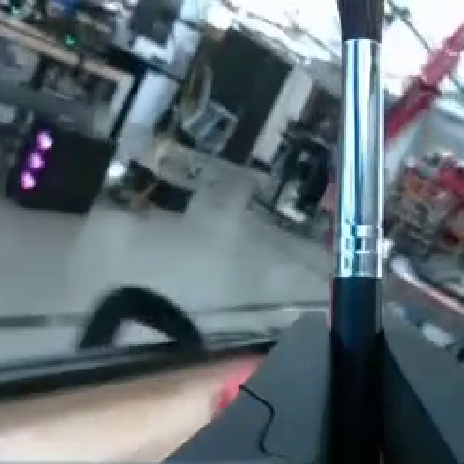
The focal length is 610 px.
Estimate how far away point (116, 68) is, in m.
3.743
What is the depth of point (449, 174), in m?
5.344
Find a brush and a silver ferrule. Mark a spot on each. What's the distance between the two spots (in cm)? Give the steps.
Brush: at (356, 309), depth ≈ 9.4 cm
Silver ferrule: at (360, 169), depth ≈ 9.7 cm
Difference across the image ≈ 2.2 cm
Depth difference = 9.7 - 9.4 = 0.3 cm
Straight-line distance = √(difference across the image² + depth difference²) = √(2.2² + 0.3²) = 2.2 cm
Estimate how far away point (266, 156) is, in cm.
549.5
